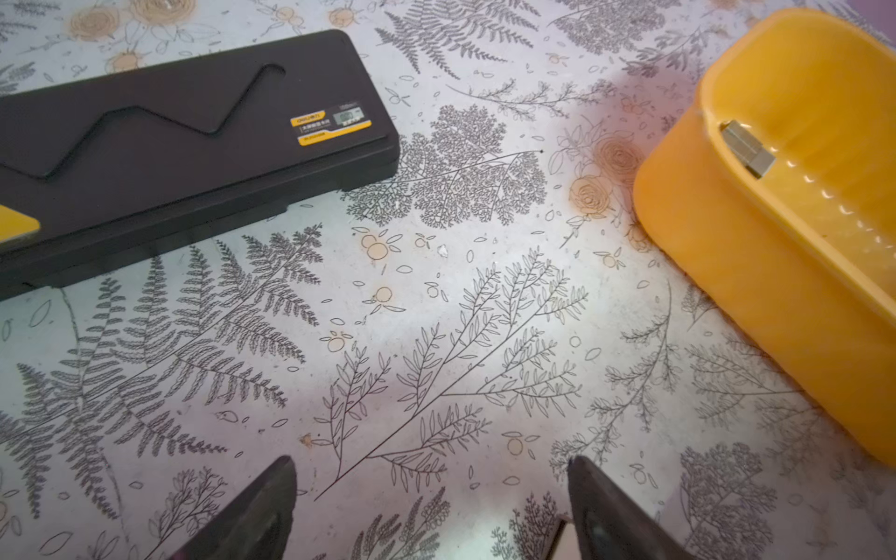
[request] How would you describe where the black case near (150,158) is, relative to the fingers, on all three gripper axes? No need to be exact.
[reply] 13 centimeters to the left, 7 centimeters up, 10 centimeters forward
[request] What left/right and up/down correction puts the yellow plastic tray near (785,241) dead ahead of the jaws? No need to be exact.
[reply] 15 centimeters to the right, 5 centimeters up
[request] What's the distance from my viewpoint to the yellow plastic tray near (785,241)? No need to be exact.
[reply] 14 centimeters
